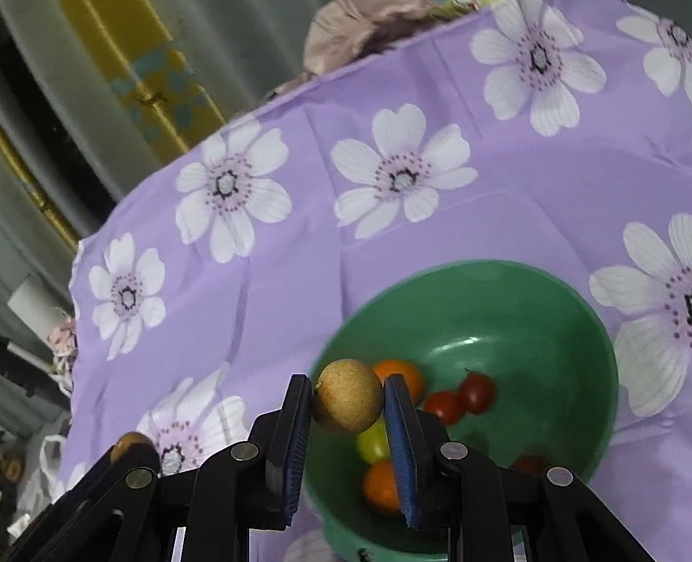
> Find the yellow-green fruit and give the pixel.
[372, 444]
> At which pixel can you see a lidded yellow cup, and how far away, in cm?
Lidded yellow cup not found
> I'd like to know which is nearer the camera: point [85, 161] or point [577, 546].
Point [577, 546]
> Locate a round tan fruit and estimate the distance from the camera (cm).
[348, 395], 11 cm
